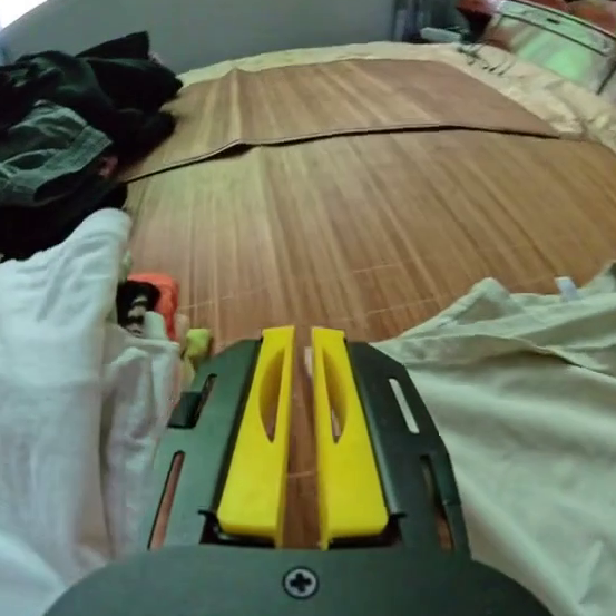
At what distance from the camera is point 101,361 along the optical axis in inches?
5.50

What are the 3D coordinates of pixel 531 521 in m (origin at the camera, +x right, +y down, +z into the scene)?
(0.185, 0.168, 0.176)

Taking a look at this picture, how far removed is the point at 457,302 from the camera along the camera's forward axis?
31.1 centimetres

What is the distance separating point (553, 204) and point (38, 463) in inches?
27.09

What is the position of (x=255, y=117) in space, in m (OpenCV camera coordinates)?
(-0.119, -0.446, 0.656)

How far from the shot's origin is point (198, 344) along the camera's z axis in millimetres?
298

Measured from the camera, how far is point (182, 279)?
37.8 centimetres

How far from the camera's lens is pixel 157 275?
29.9cm

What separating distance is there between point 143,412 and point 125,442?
19 mm

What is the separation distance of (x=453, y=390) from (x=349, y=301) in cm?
14.4

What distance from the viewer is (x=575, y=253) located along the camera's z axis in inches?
14.24

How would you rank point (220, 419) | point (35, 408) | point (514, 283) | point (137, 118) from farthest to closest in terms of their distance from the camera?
1. point (137, 118)
2. point (514, 283)
3. point (35, 408)
4. point (220, 419)

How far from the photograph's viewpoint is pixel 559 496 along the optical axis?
0.604ft

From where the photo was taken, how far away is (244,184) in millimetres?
486

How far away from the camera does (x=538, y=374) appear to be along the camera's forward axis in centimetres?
25.2

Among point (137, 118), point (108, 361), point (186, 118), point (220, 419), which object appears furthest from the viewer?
point (186, 118)

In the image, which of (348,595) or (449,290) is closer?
(348,595)

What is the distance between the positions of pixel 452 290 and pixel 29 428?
15.18 inches

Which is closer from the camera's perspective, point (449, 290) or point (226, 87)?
point (449, 290)

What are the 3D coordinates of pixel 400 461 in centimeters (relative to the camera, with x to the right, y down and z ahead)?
(2.3, 3.8, 7.0)

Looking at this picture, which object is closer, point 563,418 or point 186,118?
point 563,418

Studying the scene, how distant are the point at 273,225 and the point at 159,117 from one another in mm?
524

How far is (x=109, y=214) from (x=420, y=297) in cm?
30.5
